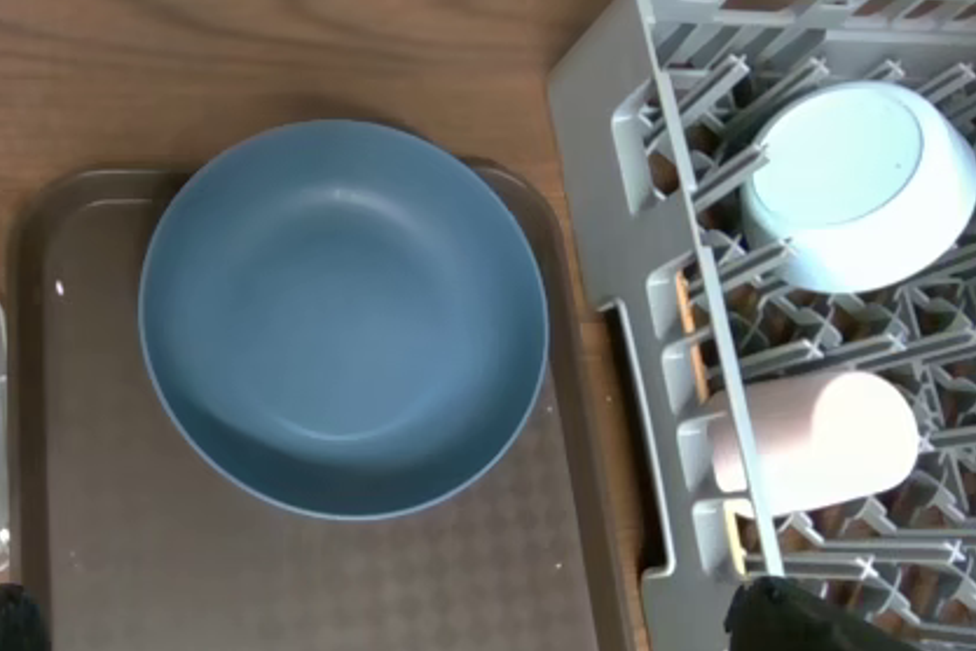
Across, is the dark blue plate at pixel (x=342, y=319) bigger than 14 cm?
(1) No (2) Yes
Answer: 2
